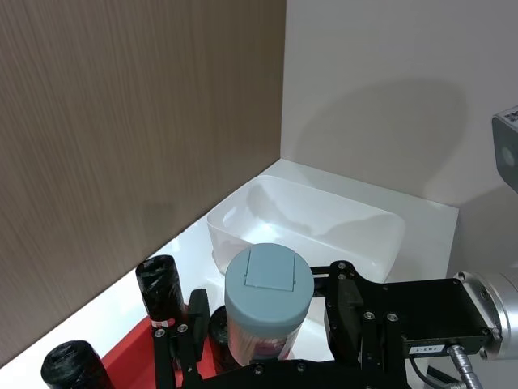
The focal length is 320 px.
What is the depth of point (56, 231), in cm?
44.9
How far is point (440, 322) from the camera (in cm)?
19.9
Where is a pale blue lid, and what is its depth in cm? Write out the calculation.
Position in the image: (269, 279)
Edges: (269, 243), (269, 336)
Size in pixels = 336 − 243 = 93 px
True size ≈ 5.4 cm
Depth = focal length × true size / size in pixels = 320 × 5.4 / 93 = 18.6 cm
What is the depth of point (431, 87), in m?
0.670
